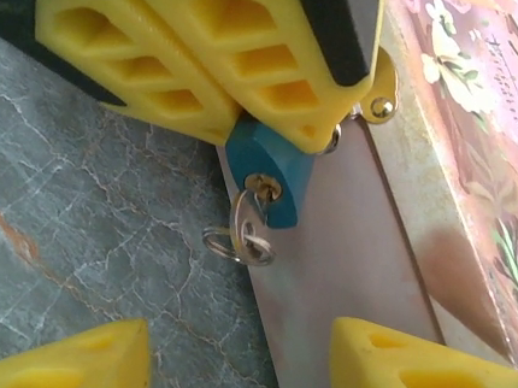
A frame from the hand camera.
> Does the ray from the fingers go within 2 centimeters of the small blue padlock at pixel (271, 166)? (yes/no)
No.
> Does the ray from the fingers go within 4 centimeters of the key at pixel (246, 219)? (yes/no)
Yes.
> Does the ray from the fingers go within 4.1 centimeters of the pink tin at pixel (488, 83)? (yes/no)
No.
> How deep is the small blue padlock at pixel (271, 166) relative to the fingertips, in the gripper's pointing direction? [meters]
0.016 meters.
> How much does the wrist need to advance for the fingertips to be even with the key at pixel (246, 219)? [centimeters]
1.3 centimeters along the approach axis.
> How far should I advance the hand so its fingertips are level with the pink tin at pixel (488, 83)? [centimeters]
About 7.0 centimeters along the axis.
